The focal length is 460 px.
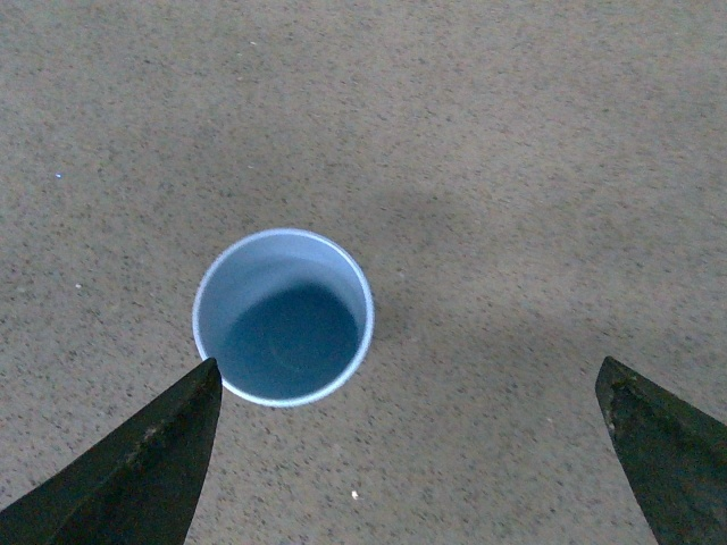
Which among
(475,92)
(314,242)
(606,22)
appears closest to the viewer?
(314,242)

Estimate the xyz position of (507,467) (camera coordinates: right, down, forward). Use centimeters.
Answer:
(8.8, 11.5, 27.4)

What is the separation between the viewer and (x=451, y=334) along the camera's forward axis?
0.974ft

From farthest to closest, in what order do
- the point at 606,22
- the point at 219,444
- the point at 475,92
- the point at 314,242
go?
the point at 606,22
the point at 475,92
the point at 219,444
the point at 314,242

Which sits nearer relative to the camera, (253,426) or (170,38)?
(253,426)

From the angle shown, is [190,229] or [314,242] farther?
[190,229]

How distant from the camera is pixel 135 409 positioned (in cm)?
27.8

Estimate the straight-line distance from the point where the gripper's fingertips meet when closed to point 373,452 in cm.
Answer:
19.3

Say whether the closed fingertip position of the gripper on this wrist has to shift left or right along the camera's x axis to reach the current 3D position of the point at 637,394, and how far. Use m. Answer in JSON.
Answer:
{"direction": "right", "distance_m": 0.043}

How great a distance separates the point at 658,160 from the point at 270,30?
1.047 feet

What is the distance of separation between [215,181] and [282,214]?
0.055 metres

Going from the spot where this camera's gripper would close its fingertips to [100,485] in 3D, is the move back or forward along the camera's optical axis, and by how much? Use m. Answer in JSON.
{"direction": "back", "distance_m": 0.039}

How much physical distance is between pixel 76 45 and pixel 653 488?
0.445m

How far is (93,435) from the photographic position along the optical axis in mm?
272

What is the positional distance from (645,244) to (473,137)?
14.5cm

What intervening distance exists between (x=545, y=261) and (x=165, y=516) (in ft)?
0.955

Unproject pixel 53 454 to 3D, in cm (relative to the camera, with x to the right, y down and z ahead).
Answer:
(-18.5, 10.5, 26.8)

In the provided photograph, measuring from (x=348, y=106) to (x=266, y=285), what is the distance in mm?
172

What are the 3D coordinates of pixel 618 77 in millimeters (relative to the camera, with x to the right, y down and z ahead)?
(206, -163, 363)

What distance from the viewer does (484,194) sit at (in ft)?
1.072

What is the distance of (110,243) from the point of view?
0.306m

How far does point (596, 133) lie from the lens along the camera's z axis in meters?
0.346

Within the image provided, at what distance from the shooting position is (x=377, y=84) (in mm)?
351

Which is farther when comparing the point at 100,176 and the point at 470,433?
the point at 100,176

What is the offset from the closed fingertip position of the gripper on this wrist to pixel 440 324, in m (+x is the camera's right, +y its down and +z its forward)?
(0.042, 0.008, 0.197)

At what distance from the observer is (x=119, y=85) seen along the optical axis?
342 mm

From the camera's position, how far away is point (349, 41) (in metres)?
0.362
